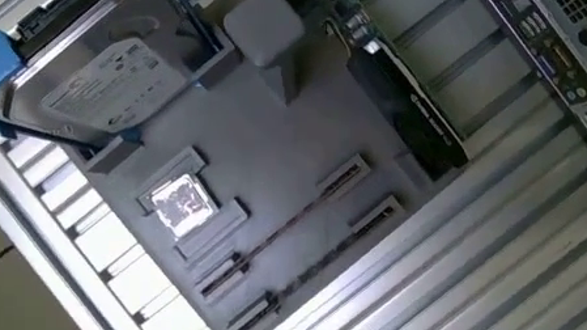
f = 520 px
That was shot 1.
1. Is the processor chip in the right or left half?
left
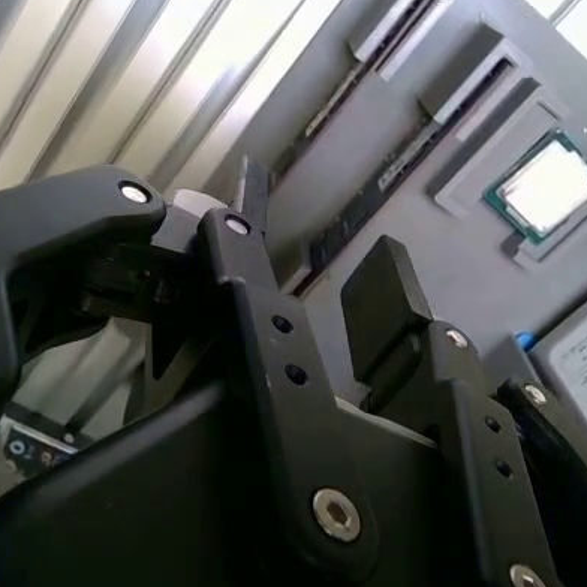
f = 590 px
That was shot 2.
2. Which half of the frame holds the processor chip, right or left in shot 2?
right
